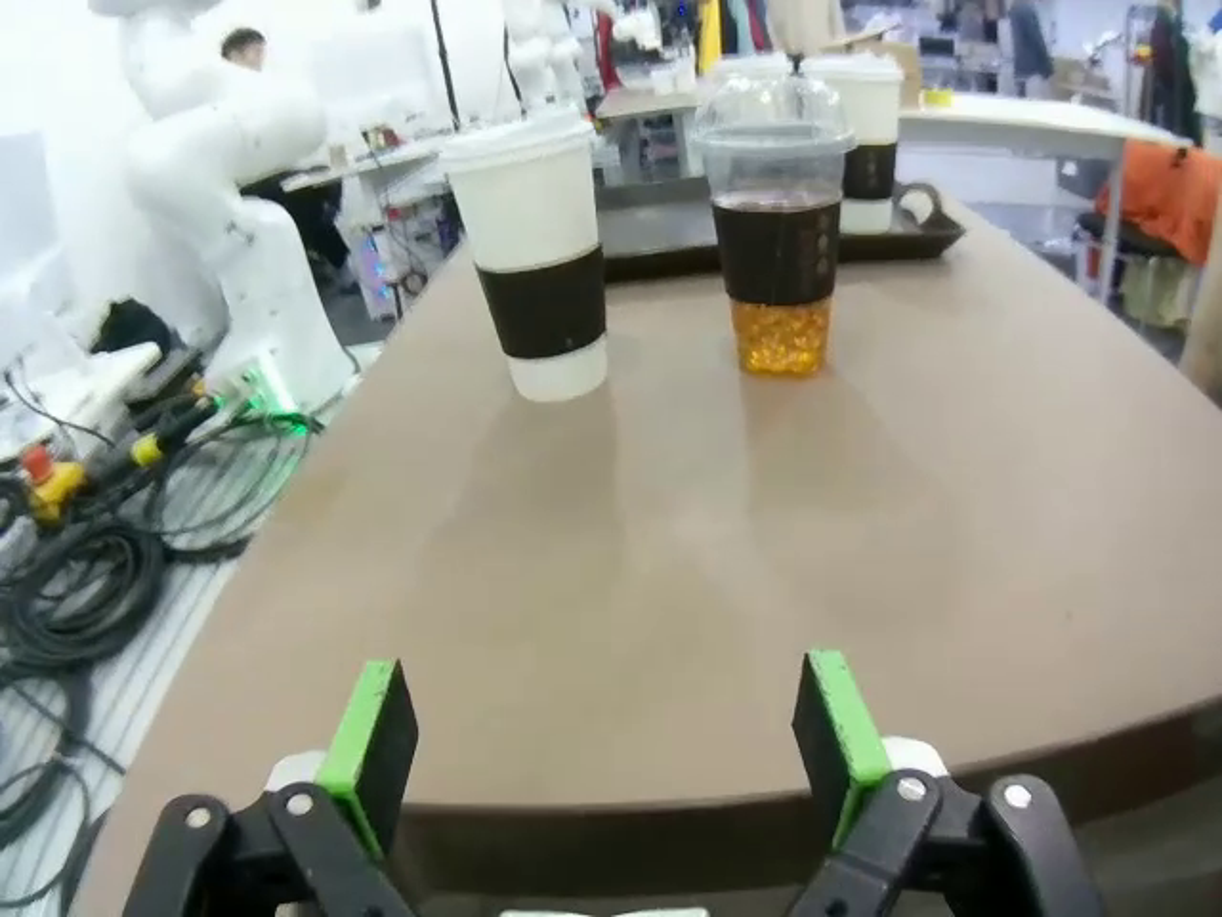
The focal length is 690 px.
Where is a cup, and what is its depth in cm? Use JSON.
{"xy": [524, 172], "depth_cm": 33.0}
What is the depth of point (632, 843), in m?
0.168
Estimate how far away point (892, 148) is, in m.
0.550
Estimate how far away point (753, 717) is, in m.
0.222
